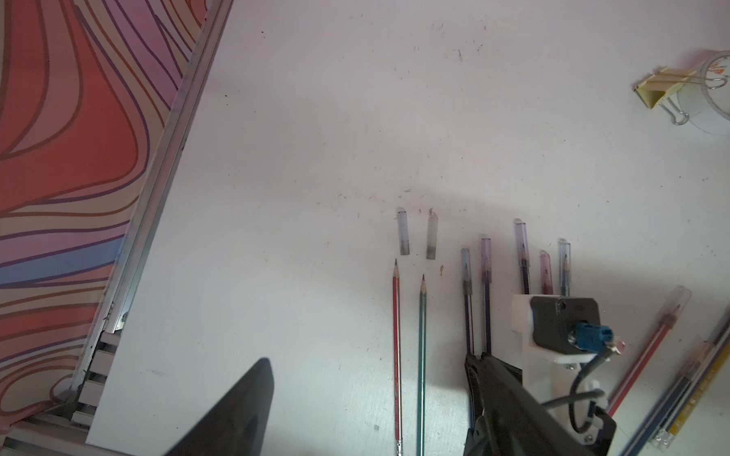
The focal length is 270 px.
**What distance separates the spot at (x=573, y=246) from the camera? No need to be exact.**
31 centimetres

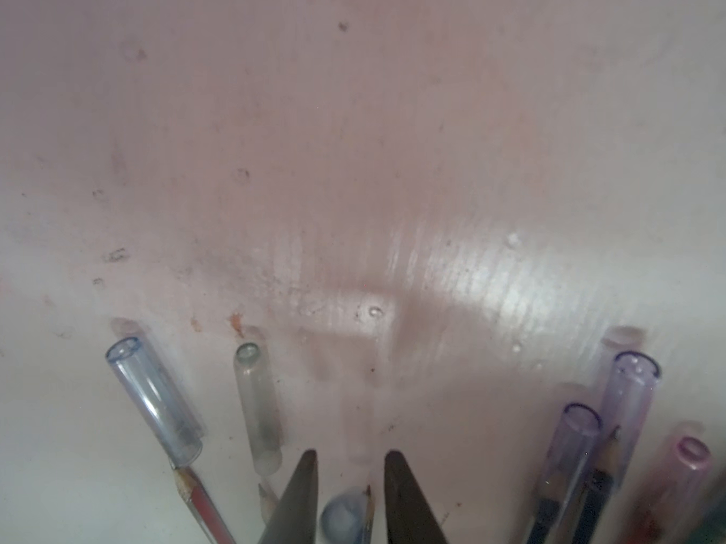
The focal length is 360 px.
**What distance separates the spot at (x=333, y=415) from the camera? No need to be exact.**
12 centimetres

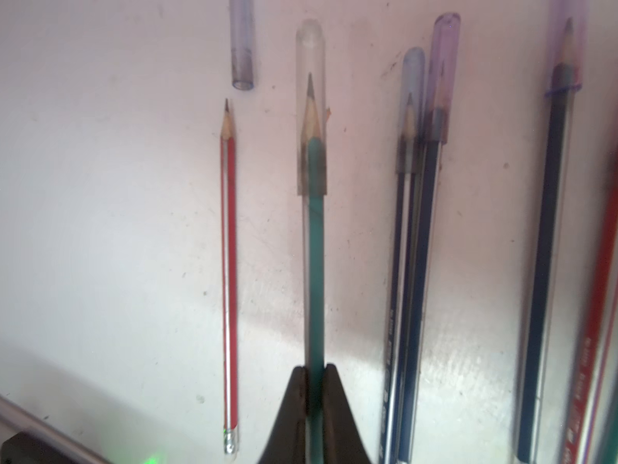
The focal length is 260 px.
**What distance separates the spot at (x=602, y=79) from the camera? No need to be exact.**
10 centimetres

